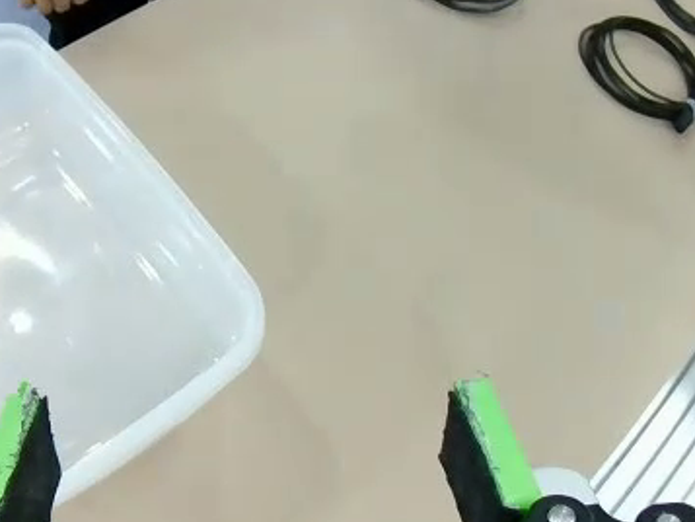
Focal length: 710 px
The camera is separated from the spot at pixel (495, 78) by 68.5 centimetres.
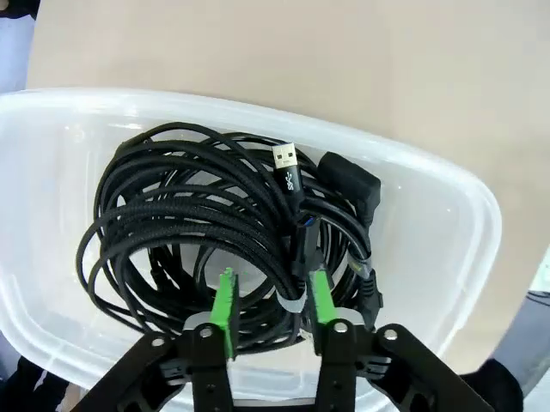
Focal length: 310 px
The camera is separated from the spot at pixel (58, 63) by 21.1 centimetres.
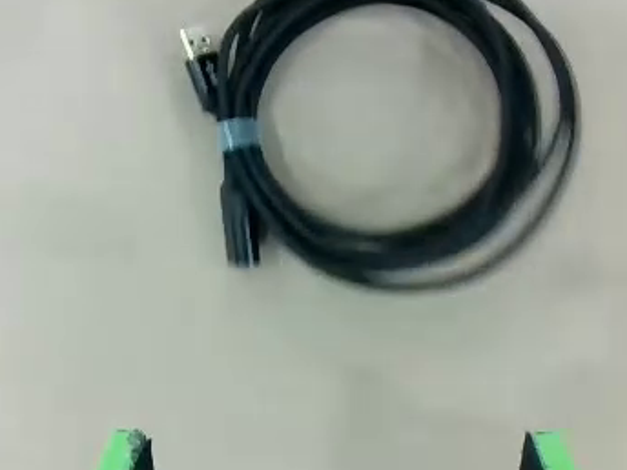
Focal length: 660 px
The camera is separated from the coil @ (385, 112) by 26.3 centimetres.
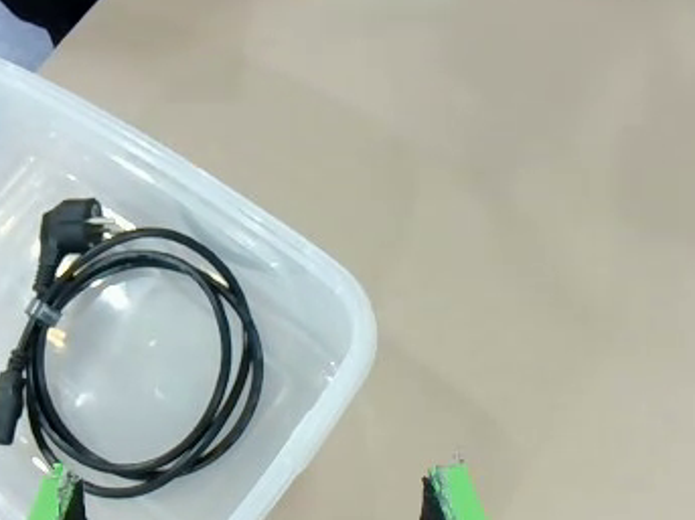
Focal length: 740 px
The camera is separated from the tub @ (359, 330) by 32.9 centimetres.
